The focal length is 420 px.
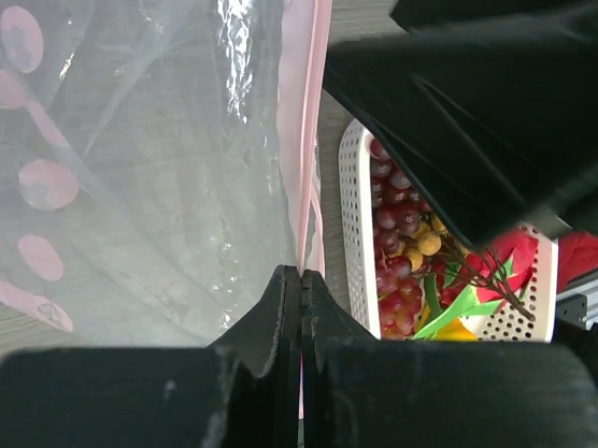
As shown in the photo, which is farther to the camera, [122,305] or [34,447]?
[122,305]

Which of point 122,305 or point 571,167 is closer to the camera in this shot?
point 571,167

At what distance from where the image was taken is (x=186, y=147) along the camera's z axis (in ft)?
1.205

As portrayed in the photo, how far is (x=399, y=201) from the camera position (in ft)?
1.193

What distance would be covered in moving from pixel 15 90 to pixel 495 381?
0.384 metres

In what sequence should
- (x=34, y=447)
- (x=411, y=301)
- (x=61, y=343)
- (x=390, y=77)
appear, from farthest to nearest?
(x=411, y=301) → (x=61, y=343) → (x=390, y=77) → (x=34, y=447)

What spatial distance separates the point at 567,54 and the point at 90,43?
34.3 centimetres

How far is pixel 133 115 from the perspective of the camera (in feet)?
1.146

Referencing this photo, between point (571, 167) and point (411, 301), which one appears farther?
point (411, 301)

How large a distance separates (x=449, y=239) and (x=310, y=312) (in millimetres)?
345

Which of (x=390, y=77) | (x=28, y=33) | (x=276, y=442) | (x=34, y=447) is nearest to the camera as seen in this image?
(x=34, y=447)

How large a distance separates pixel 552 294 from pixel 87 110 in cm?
50.0

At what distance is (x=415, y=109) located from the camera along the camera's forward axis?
12.6 centimetres

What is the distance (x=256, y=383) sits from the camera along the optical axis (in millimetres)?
44

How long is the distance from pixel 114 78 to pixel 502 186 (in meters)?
0.324

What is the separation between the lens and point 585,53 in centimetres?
8.9

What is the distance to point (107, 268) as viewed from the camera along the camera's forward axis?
1.181 ft

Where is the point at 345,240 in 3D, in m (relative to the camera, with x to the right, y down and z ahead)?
(0.047, 0.016, 0.423)

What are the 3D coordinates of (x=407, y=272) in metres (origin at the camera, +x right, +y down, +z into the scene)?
(0.102, 0.046, 0.396)

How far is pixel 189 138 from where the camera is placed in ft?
1.203

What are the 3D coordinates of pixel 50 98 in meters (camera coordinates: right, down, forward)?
(-0.193, -0.098, 0.328)

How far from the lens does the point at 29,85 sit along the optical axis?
1.057 feet

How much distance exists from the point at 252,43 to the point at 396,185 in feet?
0.567
